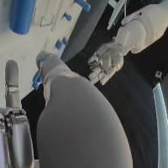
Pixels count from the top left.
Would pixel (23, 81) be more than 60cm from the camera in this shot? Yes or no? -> no
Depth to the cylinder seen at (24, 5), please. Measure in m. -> 0.118m
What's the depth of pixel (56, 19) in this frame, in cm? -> 25.9cm
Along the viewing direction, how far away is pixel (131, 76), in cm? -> 194.5cm
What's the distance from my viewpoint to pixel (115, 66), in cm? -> 43.4cm
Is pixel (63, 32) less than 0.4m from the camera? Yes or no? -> yes
